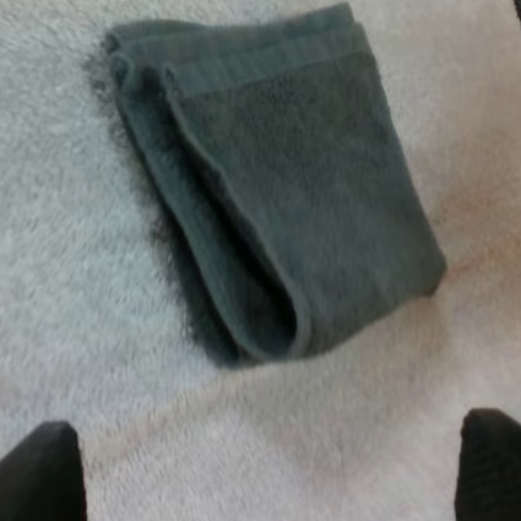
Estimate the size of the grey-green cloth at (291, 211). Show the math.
Actual size ≈ 15.0 cm
Edges: (227, 27), (337, 342)
Apparent size = √((337 - 227)² + (342 - 27)²) = 334 px
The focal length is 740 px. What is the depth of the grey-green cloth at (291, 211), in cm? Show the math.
Depth = focal length × actual size / apparent size = 740 × 15.0 / 334 = 33.2 cm
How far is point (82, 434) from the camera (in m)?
0.26
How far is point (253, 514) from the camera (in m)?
0.30
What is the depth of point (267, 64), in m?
0.34
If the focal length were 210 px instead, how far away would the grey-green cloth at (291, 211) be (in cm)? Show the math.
Depth = focal length × actual size / apparent size = 210 × 15.0 / 334 = 9.4 cm
